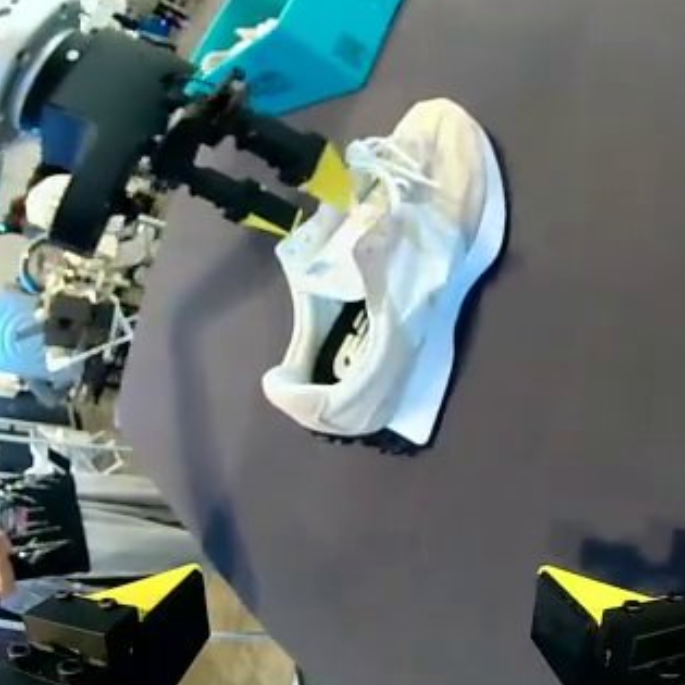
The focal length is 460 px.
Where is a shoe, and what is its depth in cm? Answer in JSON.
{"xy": [381, 275], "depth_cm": 26.9}
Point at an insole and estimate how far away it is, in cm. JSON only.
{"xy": [344, 346], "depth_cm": 31.4}
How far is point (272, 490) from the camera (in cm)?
48.3
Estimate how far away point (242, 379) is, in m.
0.552
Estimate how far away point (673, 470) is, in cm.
22.4
